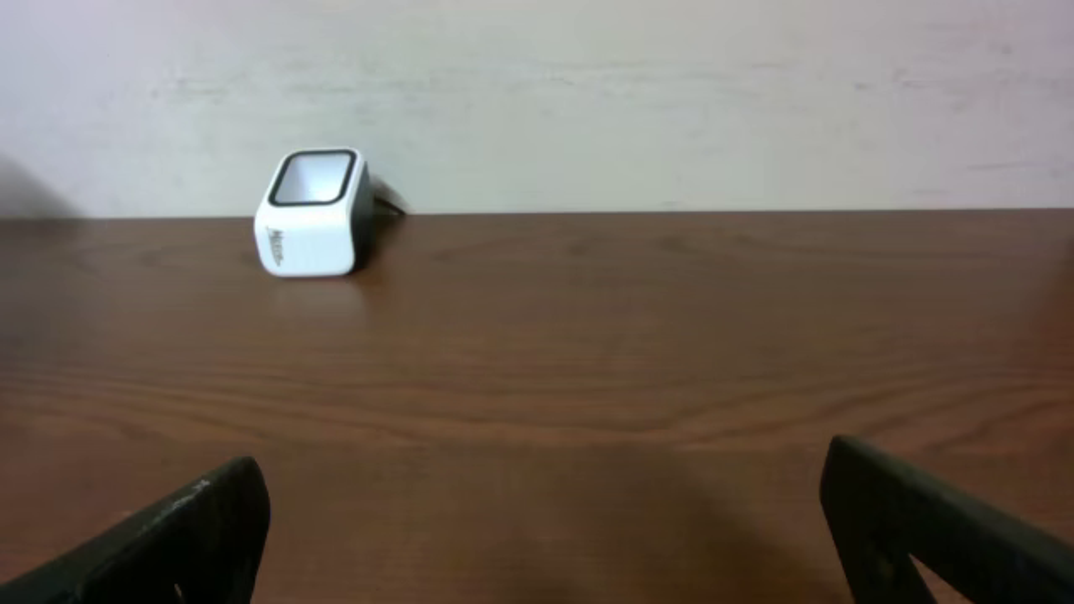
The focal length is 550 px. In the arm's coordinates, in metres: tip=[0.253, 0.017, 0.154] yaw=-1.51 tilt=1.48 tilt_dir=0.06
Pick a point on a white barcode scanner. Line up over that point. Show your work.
White barcode scanner: at (314, 212)
Going straight down, the gripper lands: below the picture
Offset right in the picture ≈ -0.196 m
Offset up in the picture ≈ 0.386 m
Picture right, in the arm's axes = (cos(yaw), sin(yaw)) = (cos(-1.51), sin(-1.51)) = (0.061, -0.998)
Picture up, in the arm's axes = (-sin(yaw), cos(yaw)) = (0.998, 0.061)
Move = offset right × picture right + offset up × picture up = -0.196 × (0.061, -0.998) + 0.386 × (0.998, 0.061) = (0.373, 0.219) m
New position = tip + move = (0.253, 0.017) + (0.373, 0.219) = (0.626, 0.236) m
Length of the move = √(0.373² + 0.219²) = 0.433 m
Lined up already (within 0.02 m)? 0.433 ≥ 0.02, so no
